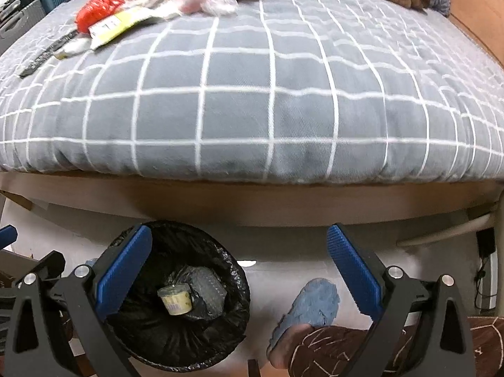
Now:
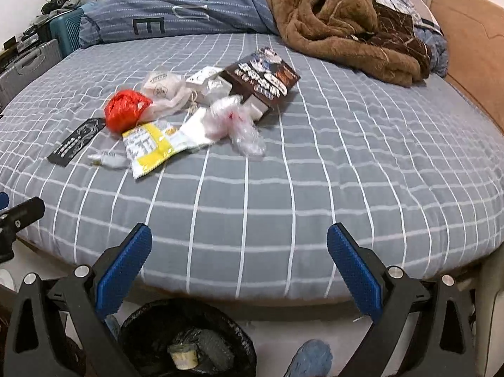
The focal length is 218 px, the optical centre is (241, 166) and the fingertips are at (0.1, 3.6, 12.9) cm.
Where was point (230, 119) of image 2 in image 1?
out of view
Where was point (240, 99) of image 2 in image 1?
out of view
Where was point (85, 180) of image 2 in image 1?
[48, 75]
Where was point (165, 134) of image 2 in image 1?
[131, 12]
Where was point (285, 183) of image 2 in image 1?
[261, 30]
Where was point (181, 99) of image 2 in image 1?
out of view
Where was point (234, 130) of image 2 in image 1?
out of view
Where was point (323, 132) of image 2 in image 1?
[309, 10]
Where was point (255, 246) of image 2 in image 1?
[219, 85]
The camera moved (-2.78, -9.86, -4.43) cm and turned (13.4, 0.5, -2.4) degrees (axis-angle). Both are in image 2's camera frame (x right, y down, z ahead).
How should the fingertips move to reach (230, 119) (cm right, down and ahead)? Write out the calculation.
Match in image 1: out of view, so can't triangulate
Depth by eye ≈ 26.5 cm
Right of the camera = (x - centre x) · depth / focal length = (230 - 241) · 26.5 / 218 = -1.3 cm
Down from the camera = (y - centre y) · depth / focal length = (119 - 166) · 26.5 / 218 = -5.7 cm
From the fingertips = (right, down, depth) - fingertips = (-1.3, -5.7, 26.5) - (0.1, 3.6, 12.9) = (-1.4, -9.3, 13.6) cm
Between the fingers? no
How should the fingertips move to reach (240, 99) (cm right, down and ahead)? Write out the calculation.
Match in image 1: out of view, so can't triangulate
Depth by eye ≈ 26.7 cm
Right of the camera ≈ -0.1 cm
Down from the camera ≈ -8.5 cm
From the fingertips = (right, down, depth) - fingertips = (-0.1, -8.5, 26.7) - (0.1, 3.6, 12.9) = (-0.2, -12.1, 13.8) cm
Between the fingers? no
